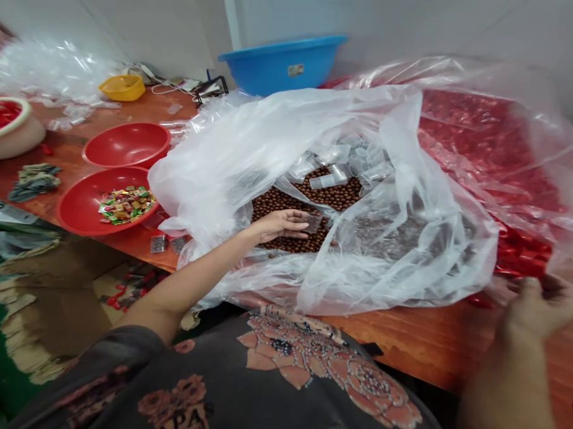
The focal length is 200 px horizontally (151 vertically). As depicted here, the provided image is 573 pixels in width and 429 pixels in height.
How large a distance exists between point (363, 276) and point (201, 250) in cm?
30.7

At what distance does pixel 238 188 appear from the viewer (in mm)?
357

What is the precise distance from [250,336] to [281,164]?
13.89 inches

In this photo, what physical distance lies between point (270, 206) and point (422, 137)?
39.8 centimetres

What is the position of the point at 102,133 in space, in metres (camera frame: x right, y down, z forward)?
(-0.543, -0.315, 0.534)

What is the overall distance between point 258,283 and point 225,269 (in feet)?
0.23

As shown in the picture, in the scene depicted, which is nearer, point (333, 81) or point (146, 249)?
point (146, 249)

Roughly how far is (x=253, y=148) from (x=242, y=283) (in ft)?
1.06

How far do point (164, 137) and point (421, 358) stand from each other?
925 mm

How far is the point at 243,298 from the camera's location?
1.241ft

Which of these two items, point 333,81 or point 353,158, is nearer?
point 353,158

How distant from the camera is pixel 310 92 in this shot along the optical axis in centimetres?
34.2

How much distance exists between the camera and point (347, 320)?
1.273 ft

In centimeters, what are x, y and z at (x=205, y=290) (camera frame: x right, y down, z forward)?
(-13.6, 16.6, 31.1)

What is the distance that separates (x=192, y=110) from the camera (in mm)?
740

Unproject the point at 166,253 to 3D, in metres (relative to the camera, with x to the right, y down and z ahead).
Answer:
(-0.290, 0.125, 0.441)

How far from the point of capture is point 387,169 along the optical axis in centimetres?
45.9

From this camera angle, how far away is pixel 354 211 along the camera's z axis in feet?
1.35

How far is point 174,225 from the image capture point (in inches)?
14.49

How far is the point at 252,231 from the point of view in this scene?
1.163 feet
